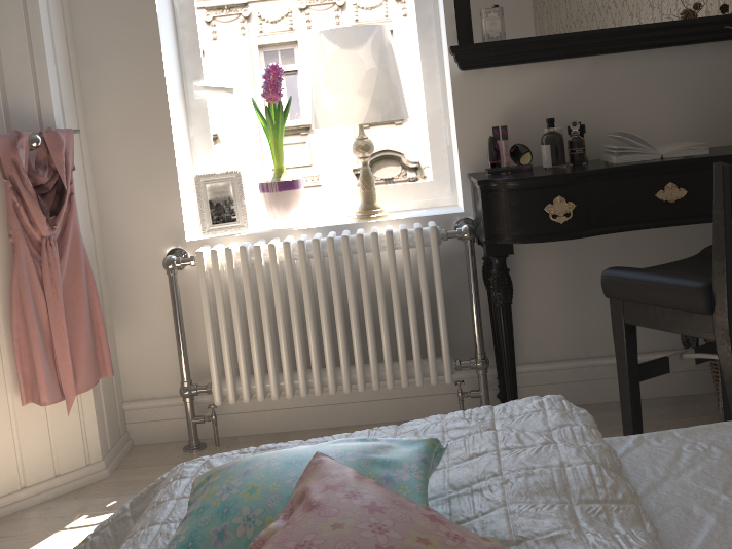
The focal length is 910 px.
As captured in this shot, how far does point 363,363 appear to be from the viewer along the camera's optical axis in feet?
9.92

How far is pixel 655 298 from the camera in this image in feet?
7.25

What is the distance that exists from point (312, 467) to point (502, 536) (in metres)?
0.25

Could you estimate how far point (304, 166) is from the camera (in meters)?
3.29

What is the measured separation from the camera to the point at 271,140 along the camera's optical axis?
10.2 ft

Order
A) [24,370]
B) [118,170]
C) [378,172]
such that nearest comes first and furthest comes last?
[24,370], [118,170], [378,172]

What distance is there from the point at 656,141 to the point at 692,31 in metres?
0.37

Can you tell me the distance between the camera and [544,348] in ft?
10.2

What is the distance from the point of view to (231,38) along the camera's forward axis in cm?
321

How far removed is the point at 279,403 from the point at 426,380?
0.51m

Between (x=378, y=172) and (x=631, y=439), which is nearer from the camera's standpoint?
(x=631, y=439)

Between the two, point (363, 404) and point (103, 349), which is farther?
point (363, 404)

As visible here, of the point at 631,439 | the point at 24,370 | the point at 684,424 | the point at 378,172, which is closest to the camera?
the point at 631,439

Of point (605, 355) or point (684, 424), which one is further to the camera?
point (605, 355)

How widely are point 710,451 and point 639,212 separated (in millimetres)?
1354

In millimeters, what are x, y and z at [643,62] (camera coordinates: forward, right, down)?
(2950, 908, -696)

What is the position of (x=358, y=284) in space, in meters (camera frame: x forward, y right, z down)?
(3.10, -0.03, 0.03)

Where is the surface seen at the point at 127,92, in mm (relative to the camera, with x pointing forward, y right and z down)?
(3004, -803, -615)

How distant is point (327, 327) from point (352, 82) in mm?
800

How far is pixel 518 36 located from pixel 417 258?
0.80m

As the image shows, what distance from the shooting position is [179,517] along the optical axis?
4.30ft

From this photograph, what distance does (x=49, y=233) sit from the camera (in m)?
2.69

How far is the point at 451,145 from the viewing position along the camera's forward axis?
10.7 ft
